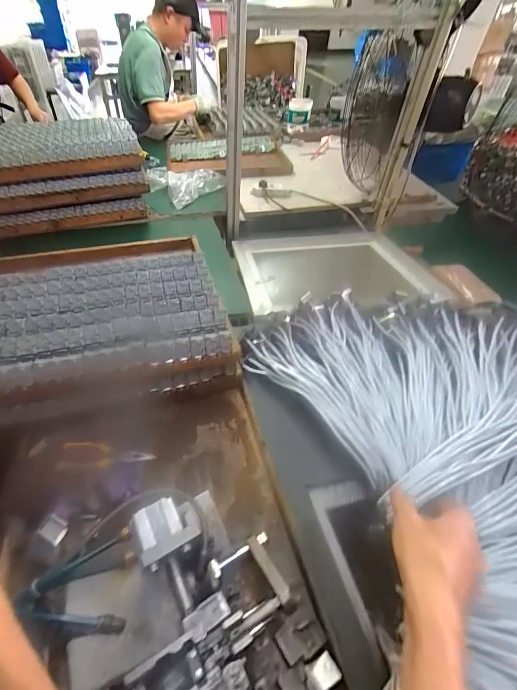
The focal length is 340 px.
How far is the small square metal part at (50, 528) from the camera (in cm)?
45.9
